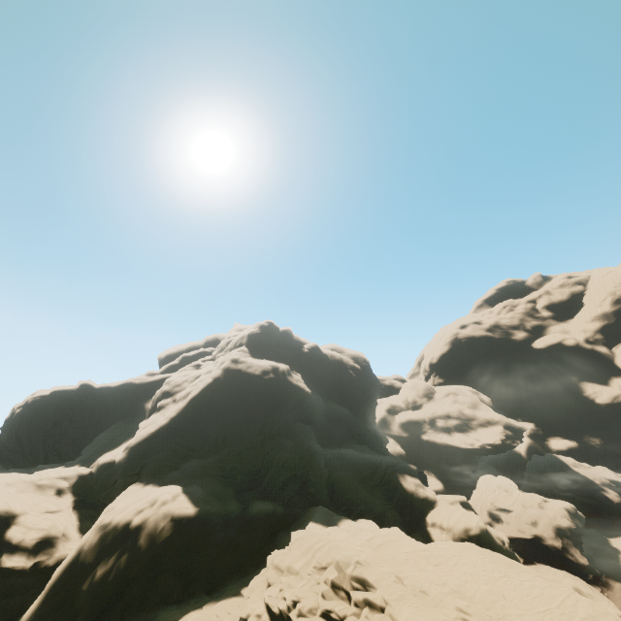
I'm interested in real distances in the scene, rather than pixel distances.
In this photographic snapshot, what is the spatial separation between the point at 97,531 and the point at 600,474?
83239 mm

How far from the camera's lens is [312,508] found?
32.6m

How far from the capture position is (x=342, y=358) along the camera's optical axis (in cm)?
6850

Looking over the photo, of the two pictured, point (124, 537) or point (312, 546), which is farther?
point (124, 537)

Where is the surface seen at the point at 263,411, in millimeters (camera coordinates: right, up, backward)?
(-6167, -13287, -40688)

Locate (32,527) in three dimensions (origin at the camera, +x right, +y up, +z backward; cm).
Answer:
(-2319, -1809, -2591)

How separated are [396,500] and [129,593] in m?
30.2

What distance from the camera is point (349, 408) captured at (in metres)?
57.8

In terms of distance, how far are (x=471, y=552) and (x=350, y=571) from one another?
15033 mm

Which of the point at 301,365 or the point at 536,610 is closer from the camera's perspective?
the point at 536,610

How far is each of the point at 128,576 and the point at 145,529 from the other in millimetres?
2934

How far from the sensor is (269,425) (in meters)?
41.0

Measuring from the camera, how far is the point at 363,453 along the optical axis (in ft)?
159

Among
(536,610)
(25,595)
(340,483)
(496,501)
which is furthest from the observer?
(496,501)

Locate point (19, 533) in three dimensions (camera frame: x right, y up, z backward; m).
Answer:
(-23.25, -17.82, -24.84)

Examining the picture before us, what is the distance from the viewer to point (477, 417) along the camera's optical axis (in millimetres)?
73875

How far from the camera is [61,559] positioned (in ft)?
85.5

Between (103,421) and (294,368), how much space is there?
104 ft

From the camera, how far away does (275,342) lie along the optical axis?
61.8 meters

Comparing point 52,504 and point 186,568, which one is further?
point 52,504

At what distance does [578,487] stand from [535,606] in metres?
56.6

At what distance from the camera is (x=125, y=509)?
26.9 m

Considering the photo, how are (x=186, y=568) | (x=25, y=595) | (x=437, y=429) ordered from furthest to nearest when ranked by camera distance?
(x=437, y=429) > (x=25, y=595) > (x=186, y=568)
